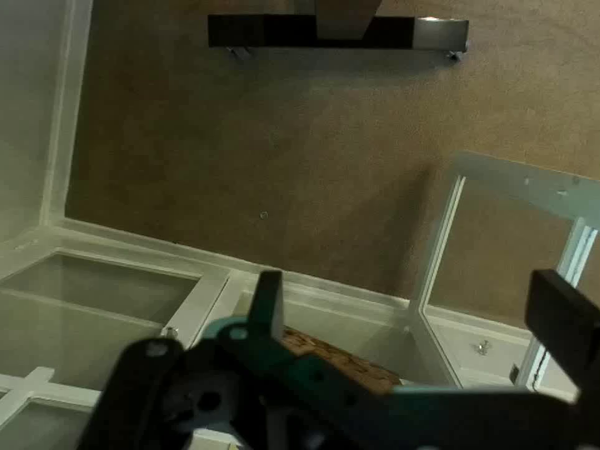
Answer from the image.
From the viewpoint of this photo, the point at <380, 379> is 35.4 inches away.
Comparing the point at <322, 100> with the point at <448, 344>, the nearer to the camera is the point at <448, 344>.
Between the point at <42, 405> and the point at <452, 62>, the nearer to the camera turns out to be the point at <42, 405>.
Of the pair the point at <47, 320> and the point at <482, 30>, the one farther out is the point at <482, 30>.
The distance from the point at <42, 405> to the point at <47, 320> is 11.7 inches.
